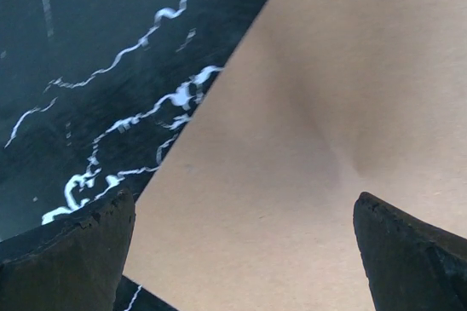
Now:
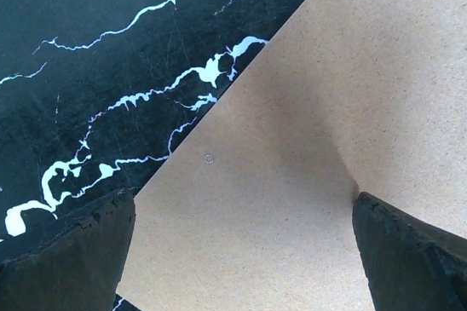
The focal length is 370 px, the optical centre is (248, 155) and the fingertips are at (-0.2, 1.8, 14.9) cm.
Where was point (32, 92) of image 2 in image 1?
[48, 122]
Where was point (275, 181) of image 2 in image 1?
[246, 185]
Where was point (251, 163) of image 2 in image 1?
[224, 171]
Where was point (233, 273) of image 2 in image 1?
[224, 263]
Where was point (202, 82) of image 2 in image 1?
[175, 106]
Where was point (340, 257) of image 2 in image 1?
[312, 248]
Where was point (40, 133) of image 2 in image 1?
[58, 153]
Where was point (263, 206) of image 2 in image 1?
[239, 206]
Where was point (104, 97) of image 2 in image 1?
[102, 122]
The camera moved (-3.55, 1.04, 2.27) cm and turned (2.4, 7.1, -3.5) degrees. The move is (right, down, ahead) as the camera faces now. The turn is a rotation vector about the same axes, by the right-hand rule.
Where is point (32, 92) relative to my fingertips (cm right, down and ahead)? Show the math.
Match in image 1: (48, 122)
Lens distortion: small
Without the rotation = (48, 122) rotated by (-2.4, -7.1, 3.5) degrees = (-13, 121)
Parallax in x = -13 - 32 = -45 px
Pixels from centre = -13 - 248 = -261 px
Depth = (focal length * move right - pixels from centre * move ahead) / parallax = (370 * (-3.55) - (-261) * 2.27) / (-45) = (-1313.5 - (-592.47)) / (-45) = -721.03 / (-45) = 16.0 cm
Right of the camera ≈ -9.5 cm
Down from the camera ≈ -2.8 cm
Offset = (right, down, depth) - fingertips = (-9.5, -2.8, 16.0) - (-0.2, 1.8, 14.9) = (-9.3, -4.6, 1.1) cm
Between the fingers? no
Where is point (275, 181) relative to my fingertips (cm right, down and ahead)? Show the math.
Match in image 1: (246, 185)
Lens distortion: small
Without the rotation = (246, 185) rotated by (-2.4, -7.1, 3.5) degrees = (197, 199)
Parallax in x = 197 - 275 = -78 px
Pixels from centre = 197 - 248 = -51 px
Depth = (focal length * move right - pixels from centre * move ahead) / parallax = (370 * (-3.55) - (-51) * 2.27) / (-78) = (-1313.5 - (-115.77)) / (-78) = -1197.73 / (-78) = 15.4 cm
Right of the camera = (x - centre x) * depth / focal length = (275 - 248) * 15.4 / 370 = 1.1 cm
Down from the camera = (y - centre y) * depth / focal length = (181 - 155) * 15.4 / 370 = 1.1 cm
Offset = (right, down, depth) - fingertips = (1.1, 1.1, 15.4) - (-0.2, 1.8, 14.9) = (1.3, -0.7, 0.5) cm
Between the fingers? maybe
